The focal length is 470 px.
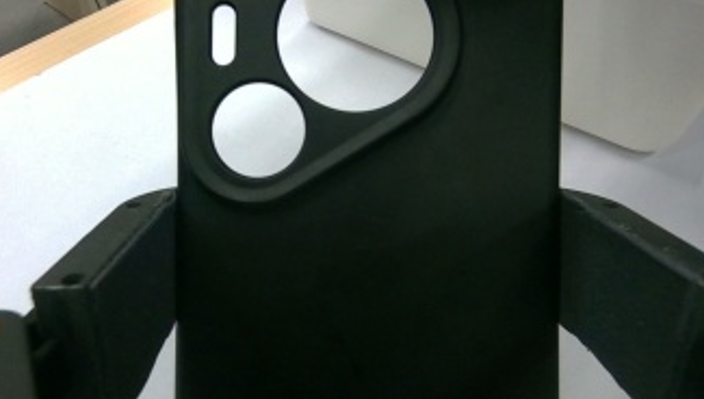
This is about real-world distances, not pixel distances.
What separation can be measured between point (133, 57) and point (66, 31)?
0.13m

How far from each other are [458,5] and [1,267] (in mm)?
255

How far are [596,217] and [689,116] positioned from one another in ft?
0.69

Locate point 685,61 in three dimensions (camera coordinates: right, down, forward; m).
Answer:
(0.153, -0.064, 0.222)

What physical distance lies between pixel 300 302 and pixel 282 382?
16mm

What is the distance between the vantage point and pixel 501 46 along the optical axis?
8.4cm

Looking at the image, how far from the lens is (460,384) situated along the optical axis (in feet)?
0.29

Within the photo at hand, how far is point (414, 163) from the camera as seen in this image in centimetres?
8.6

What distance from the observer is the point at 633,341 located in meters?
0.07

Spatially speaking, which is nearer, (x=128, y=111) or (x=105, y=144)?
(x=105, y=144)

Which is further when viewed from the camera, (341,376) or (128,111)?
(128,111)

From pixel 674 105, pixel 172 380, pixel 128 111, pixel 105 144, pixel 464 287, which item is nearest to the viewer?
pixel 464 287

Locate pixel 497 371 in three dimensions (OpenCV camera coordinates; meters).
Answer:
(0.027, 0.032, 0.090)

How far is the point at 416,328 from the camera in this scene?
3.49 inches

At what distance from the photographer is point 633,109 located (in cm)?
25.1

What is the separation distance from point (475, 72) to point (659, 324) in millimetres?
48

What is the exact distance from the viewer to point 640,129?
0.843 ft

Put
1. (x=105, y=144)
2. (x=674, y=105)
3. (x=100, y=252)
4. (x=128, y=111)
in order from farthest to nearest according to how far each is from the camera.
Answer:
(x=128, y=111) → (x=105, y=144) → (x=674, y=105) → (x=100, y=252)

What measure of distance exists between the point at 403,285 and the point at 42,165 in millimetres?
276

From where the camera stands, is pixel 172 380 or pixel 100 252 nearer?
pixel 100 252

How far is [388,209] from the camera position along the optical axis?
0.09 m

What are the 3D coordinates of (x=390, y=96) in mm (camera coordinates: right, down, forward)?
(25, -68, 311)

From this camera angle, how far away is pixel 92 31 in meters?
0.41
